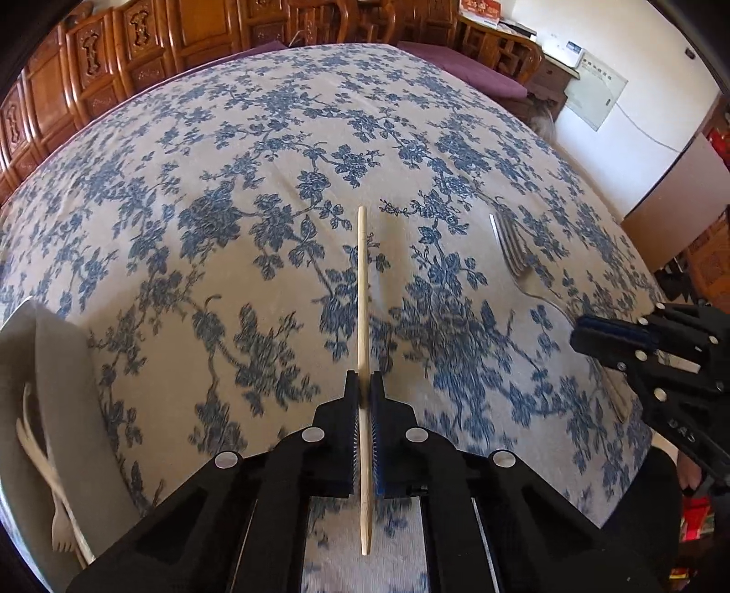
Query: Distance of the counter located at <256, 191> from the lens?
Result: 0.182 meters
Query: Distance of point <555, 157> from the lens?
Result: 0.275 meters
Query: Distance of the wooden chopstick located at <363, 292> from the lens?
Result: 0.149 meters
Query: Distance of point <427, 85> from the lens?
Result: 0.308 meters
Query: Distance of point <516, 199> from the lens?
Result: 0.213 meters
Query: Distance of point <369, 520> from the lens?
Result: 0.106 meters
